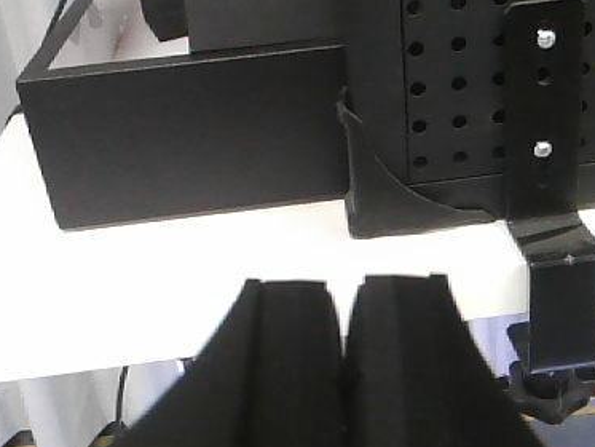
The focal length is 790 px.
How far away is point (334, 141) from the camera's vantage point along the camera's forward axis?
339 mm

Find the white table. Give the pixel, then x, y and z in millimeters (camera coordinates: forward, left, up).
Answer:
(93, 292), at (321, 80, -27)

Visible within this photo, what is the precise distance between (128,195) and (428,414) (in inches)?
11.14

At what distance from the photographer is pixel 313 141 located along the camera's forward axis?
0.338 metres

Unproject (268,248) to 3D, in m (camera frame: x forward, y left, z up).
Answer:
(0.332, 0.012, -0.010)

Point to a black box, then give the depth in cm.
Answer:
(195, 109), 32.8 cm

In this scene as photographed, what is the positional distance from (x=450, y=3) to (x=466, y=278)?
10.7 centimetres

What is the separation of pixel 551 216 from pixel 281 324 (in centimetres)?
24.1

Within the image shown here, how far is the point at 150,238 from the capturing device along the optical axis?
347mm

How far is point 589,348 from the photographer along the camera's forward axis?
31.7 centimetres

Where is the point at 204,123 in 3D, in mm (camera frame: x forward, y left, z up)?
(332, 39, 42)

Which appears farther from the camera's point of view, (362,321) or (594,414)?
(594,414)

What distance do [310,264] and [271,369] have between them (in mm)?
228

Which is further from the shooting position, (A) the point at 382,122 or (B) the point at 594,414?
(B) the point at 594,414

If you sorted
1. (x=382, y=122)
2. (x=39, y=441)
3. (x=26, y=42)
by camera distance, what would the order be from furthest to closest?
1. (x=39, y=441)
2. (x=26, y=42)
3. (x=382, y=122)

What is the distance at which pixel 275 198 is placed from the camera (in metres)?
0.353

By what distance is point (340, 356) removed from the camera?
9.4 centimetres

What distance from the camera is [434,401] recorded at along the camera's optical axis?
84mm

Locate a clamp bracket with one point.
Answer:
(554, 182)

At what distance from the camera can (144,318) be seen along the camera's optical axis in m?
0.313
